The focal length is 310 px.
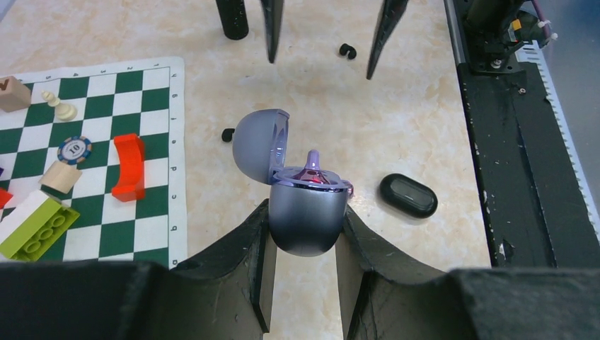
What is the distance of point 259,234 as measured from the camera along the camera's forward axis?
0.330 ft

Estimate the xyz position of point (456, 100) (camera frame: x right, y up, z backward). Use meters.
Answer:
(0.211, 0.097, -0.424)

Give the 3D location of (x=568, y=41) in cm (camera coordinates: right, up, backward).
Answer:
(40.9, 19.9, -46.9)

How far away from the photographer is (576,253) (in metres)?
0.33

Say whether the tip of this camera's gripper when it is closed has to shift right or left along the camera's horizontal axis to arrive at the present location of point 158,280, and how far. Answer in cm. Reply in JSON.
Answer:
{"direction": "left", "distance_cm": 1.6}

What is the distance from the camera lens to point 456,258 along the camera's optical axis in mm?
335

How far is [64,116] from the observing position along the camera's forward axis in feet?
1.28

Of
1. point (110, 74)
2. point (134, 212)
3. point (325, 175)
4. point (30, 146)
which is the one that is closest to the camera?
point (325, 175)

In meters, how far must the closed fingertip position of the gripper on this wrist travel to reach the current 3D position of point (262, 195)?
0.22

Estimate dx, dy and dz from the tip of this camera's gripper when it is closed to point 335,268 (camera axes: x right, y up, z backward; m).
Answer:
(0.032, -0.087, -0.179)

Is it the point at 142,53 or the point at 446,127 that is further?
the point at 142,53

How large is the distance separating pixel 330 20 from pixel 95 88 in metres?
0.36

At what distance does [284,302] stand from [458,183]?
24.7cm

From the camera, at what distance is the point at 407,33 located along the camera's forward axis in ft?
1.56

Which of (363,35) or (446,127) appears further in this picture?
(363,35)

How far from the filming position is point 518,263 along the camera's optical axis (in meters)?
0.33

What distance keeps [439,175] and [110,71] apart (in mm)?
473

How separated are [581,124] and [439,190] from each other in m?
0.23

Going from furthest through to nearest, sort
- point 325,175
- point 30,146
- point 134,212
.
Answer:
point 30,146
point 134,212
point 325,175

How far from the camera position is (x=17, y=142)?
0.38m

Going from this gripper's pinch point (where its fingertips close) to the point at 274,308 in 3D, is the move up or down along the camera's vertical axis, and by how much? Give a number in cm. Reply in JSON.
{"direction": "down", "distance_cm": 12.2}

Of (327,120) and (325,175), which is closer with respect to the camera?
(325,175)

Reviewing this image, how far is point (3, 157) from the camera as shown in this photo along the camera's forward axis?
37.3cm

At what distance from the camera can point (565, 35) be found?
47.4cm

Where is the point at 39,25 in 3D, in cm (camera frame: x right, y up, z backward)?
(-41.2, 22.4, -47.1)

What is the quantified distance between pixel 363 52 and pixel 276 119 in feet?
1.32

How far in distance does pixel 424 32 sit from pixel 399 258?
494 millimetres
